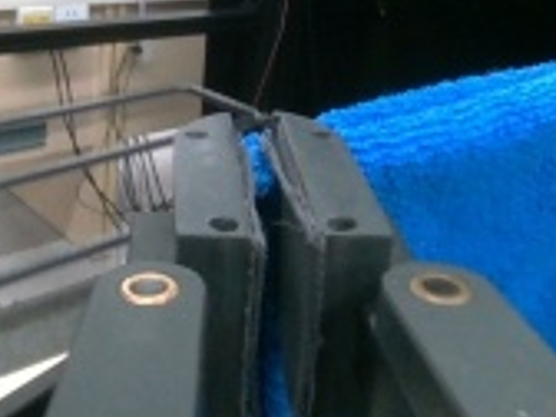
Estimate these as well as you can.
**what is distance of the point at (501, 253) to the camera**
16.5 cm

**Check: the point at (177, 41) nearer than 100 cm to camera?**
no

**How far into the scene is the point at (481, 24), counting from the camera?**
135.8 cm

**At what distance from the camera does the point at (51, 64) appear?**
152.0 cm

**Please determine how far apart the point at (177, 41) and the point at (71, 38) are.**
56.9 cm

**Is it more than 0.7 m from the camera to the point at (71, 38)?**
yes

